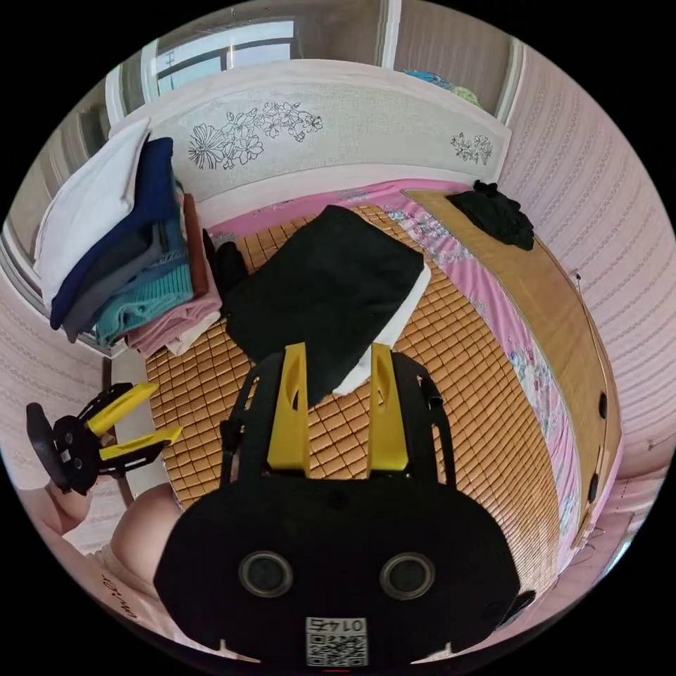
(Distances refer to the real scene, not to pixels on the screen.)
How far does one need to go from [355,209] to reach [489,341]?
2.100 feet

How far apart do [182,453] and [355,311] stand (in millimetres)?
478

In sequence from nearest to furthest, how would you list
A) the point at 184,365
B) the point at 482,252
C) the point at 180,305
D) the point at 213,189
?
the point at 180,305 < the point at 184,365 < the point at 213,189 < the point at 482,252

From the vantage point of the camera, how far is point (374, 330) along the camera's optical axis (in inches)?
12.78

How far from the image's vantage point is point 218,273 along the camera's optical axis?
428 mm

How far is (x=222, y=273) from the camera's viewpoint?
16.76 inches

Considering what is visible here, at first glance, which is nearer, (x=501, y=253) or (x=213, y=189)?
(x=213, y=189)

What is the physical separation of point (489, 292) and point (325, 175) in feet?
2.48

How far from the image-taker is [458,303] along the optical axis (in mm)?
502

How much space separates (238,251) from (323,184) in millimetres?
485

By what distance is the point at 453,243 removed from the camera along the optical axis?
0.62m

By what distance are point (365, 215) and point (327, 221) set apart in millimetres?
329

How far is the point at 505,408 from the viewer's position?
0.39 meters

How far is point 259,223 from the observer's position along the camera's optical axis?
584 mm

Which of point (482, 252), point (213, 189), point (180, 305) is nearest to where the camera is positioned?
point (180, 305)

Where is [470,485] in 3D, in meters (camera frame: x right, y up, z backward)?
(0.308, -0.326, -0.324)

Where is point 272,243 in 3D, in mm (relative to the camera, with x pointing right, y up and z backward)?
(-193, 304, -532)

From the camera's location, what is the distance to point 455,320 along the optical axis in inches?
18.92

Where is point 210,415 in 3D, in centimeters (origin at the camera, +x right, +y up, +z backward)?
(-27.3, -15.4, -35.8)

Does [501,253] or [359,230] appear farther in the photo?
[501,253]

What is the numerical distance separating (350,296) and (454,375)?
313mm

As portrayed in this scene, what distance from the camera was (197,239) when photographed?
33.0cm

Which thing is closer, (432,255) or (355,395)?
(355,395)
